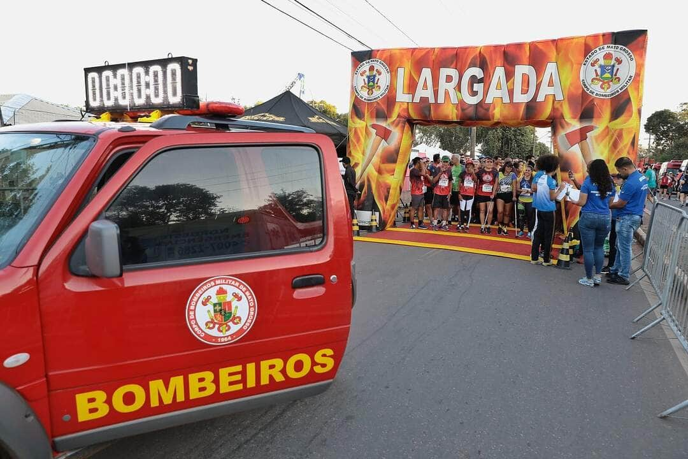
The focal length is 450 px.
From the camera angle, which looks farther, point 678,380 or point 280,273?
point 678,380

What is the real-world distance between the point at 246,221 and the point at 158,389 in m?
0.95

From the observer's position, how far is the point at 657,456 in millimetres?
2746

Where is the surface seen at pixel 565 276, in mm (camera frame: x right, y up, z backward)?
(3455, -741, -7082)

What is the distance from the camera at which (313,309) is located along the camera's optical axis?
8.53ft

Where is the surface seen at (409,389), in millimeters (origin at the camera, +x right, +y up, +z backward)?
(500, -1226, -3473)

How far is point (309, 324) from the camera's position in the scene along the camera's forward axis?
2.60 metres

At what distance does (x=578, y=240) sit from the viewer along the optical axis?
8289mm

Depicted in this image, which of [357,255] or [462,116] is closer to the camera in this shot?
[357,255]

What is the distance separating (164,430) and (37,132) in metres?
1.88

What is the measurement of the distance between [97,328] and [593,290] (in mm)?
6359

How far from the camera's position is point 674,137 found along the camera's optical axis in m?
58.0

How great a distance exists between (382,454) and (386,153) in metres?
8.58

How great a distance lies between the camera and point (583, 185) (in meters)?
6.35

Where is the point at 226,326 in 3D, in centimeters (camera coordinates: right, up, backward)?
(-61, -50, -234)

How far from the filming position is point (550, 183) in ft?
23.8

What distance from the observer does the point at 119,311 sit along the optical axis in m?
2.05

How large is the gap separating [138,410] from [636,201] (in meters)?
6.78

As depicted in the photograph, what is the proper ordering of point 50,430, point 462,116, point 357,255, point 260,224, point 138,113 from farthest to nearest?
1. point 462,116
2. point 357,255
3. point 138,113
4. point 260,224
5. point 50,430

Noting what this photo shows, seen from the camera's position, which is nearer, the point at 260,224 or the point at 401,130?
the point at 260,224

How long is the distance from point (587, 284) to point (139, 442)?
6.13m

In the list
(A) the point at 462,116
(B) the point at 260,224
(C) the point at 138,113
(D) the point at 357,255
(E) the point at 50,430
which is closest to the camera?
(E) the point at 50,430

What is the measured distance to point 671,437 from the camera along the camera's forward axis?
294 centimetres
